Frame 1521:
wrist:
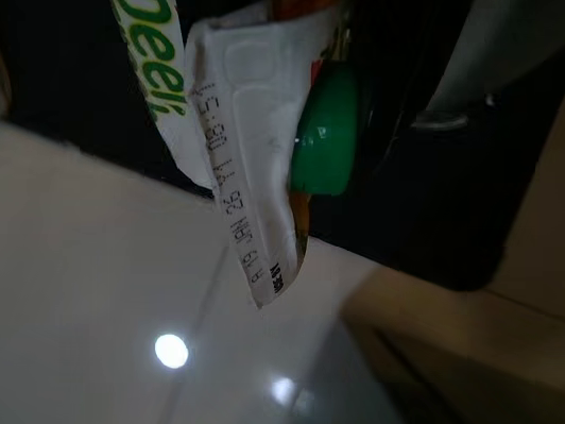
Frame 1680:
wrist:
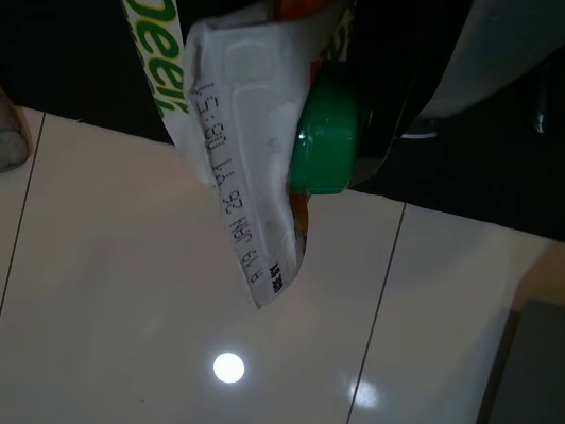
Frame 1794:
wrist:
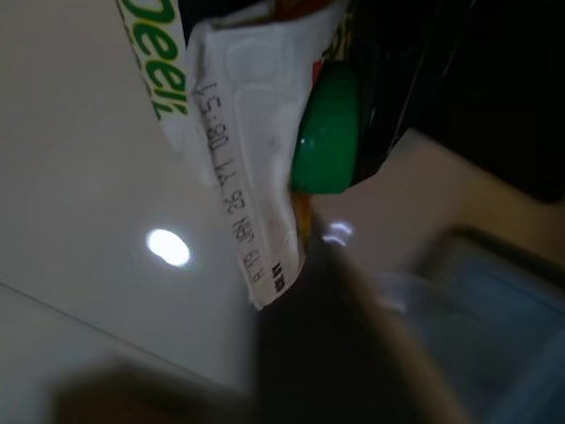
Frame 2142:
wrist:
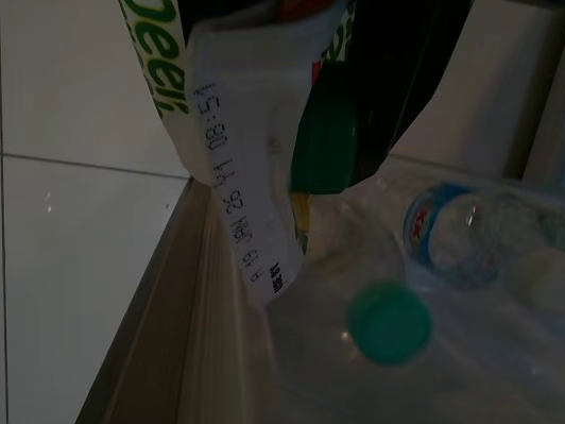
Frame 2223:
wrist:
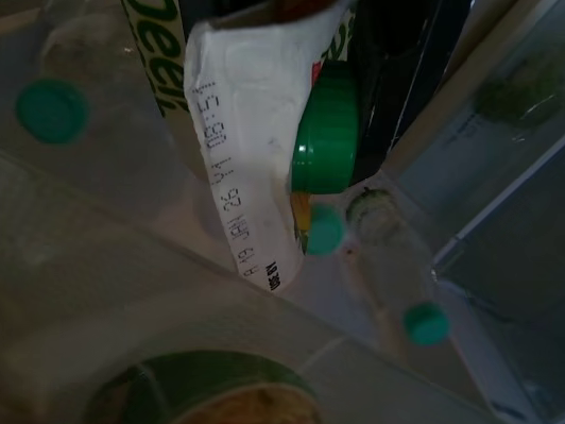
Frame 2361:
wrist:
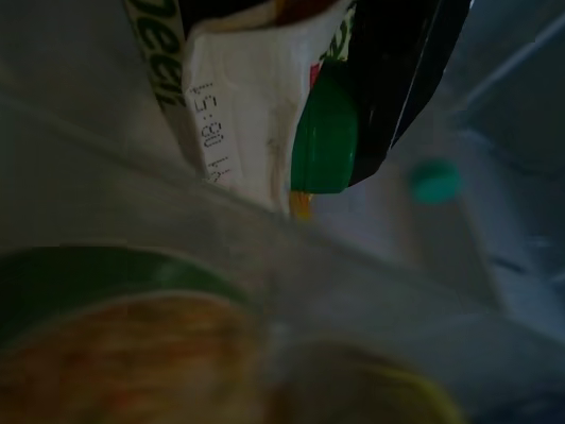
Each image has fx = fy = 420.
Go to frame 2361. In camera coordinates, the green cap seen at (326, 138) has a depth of 7.4 centimetres.
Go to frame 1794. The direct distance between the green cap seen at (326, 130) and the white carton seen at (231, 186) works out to 1.8 centimetres.
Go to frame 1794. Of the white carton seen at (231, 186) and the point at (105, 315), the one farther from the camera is the point at (105, 315).
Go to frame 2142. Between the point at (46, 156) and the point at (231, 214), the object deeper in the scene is the point at (46, 156).
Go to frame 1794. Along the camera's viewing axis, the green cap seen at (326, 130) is 7.2 centimetres out.
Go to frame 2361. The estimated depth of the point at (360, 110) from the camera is 7.6 centimetres.
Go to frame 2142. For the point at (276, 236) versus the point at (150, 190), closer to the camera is the point at (276, 236).
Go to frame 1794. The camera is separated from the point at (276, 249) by 7.8 centimetres.
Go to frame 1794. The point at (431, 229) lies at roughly 75.5 centimetres from the camera.
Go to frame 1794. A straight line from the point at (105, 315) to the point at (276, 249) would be 74.5 centimetres long.
